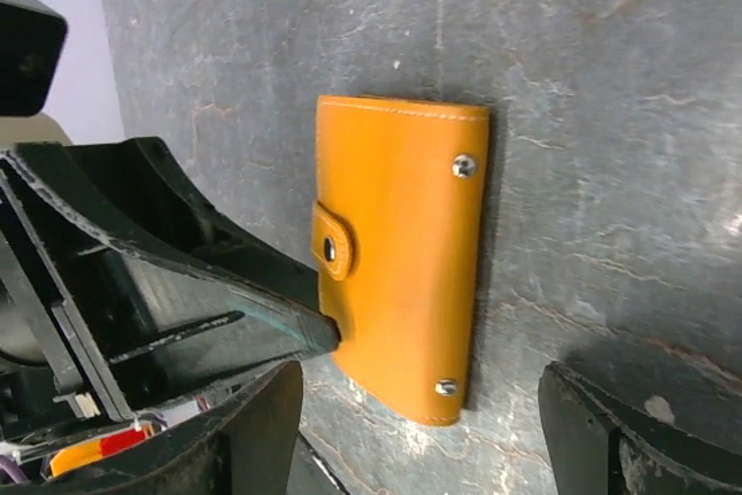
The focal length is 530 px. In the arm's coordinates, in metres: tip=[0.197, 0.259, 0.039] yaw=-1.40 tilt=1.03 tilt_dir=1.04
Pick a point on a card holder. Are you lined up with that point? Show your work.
Card holder: at (400, 162)
Spot straight below the gripper: (498, 348)
Gap right in the picture ~ -0.026 m
Gap up in the picture ~ 0.057 m
Picture right, in the arm's axes = (cos(yaw), sin(yaw)) = (cos(-1.40), sin(-1.40)) = (0.170, -0.985)
Picture up, in the arm's axes = (-sin(yaw), cos(yaw)) = (0.985, 0.170)
Move = gap right * picture right + gap up * picture up = -0.026 * (0.170, -0.985) + 0.057 * (0.985, 0.170) = (0.052, 0.035) m
Target = tip + move = (0.197, 0.259) + (0.052, 0.035) = (0.249, 0.294) m
Length of the move = sqrt(0.052**2 + 0.035**2) = 0.063 m
Lined up (within 0.02 m)? 0.063 >= 0.02, so no
